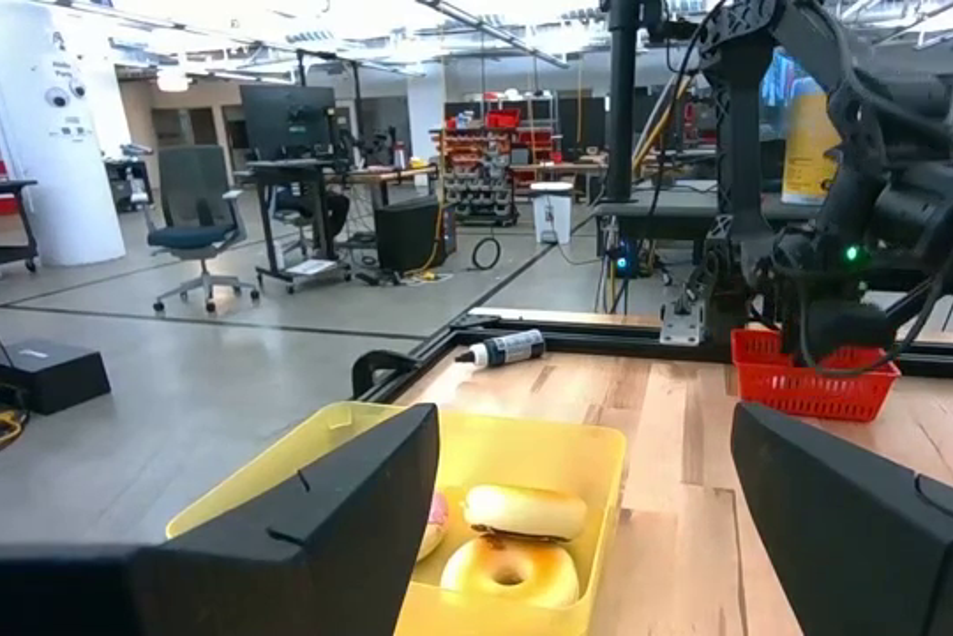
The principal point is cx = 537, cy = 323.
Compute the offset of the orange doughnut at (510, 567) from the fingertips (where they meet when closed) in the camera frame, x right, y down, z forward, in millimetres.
(-27, 130, 238)
